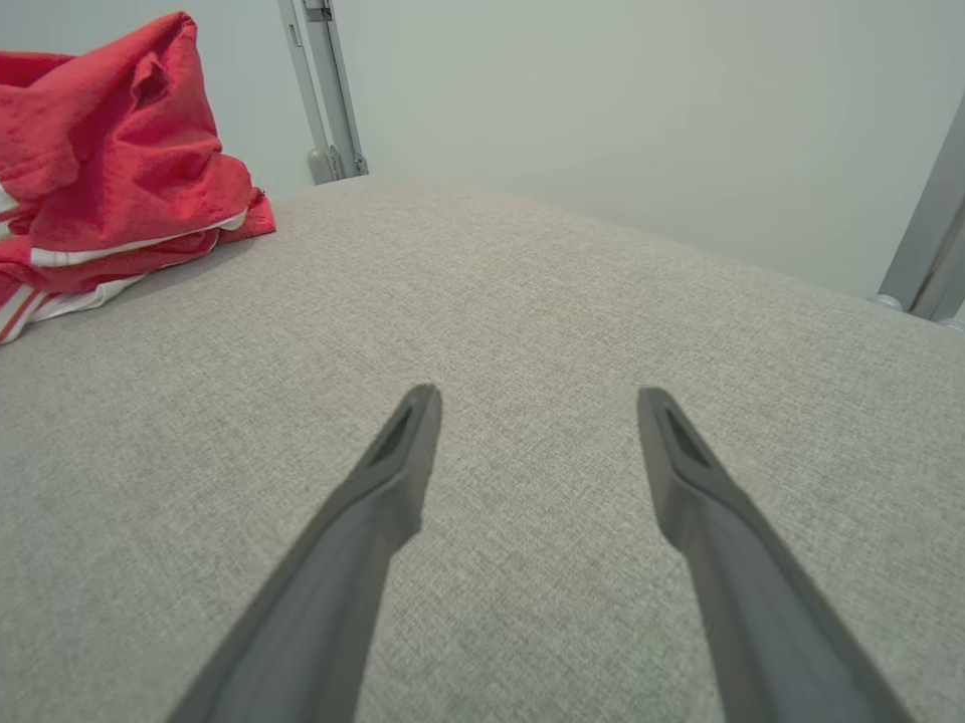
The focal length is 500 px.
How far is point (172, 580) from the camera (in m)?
0.162
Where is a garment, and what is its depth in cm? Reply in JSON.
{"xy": [87, 171], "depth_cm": 27.9}
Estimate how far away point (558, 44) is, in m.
0.644
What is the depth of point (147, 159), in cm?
29.3
